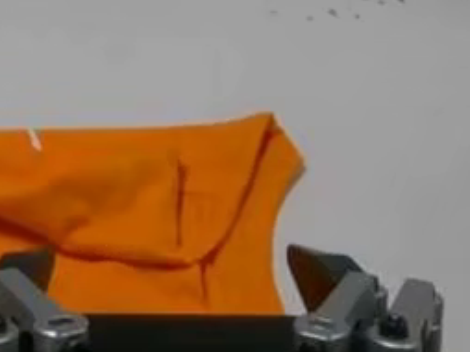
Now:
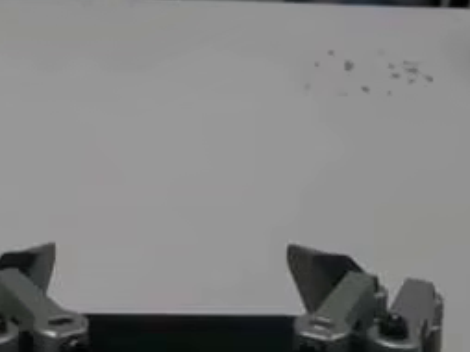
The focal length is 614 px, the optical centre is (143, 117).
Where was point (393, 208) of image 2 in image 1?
[348, 134]
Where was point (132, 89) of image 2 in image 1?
[99, 20]
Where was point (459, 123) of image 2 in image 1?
[426, 45]
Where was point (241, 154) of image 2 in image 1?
[202, 84]
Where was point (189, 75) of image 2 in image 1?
[158, 2]
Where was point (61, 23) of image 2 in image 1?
out of view
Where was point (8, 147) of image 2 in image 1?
out of view
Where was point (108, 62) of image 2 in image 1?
out of view
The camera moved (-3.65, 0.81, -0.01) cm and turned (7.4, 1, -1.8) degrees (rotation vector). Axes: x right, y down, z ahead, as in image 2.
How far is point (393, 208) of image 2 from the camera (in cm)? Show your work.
Match in image 1: (348, 134)
Lens distortion: small
Corrected for the turn = (348, 134) rotated by (-7.4, -1, 1.8) degrees = (337, 220)
Shift in x = 337 − 393 = -56 px
Pixels from centre = 337 − 143 = 194 px
Depth = (focal length × move right − pixels from centre × move ahead) ÷ shift = (614 × (-3.65) − 194 × (-0.01)) ÷ (-56) = (-2241.1 − (-1.94)) ÷ (-56) = -2239.16 ÷ (-56) = 40.0 cm
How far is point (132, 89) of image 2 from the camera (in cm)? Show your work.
Match in image 1: (99, 20)
Lens distortion: small
Corrected for the turn = (99, 20) rotated by (-7.4, -1, 1.8) degrees = (91, 99)
Shift in x = 91 − 132 = -41 px
Pixels from centre = 91 − 143 = -52 px
Depth = (focal length × move right − pixels from centre × move ahead) ÷ shift = (614 × (-3.65) − (-52) × (-0.01)) ÷ (-41) = (-2241.1 − 0.52) ÷ (-41) = -2241.62 ÷ (-41) = 54.7 cm
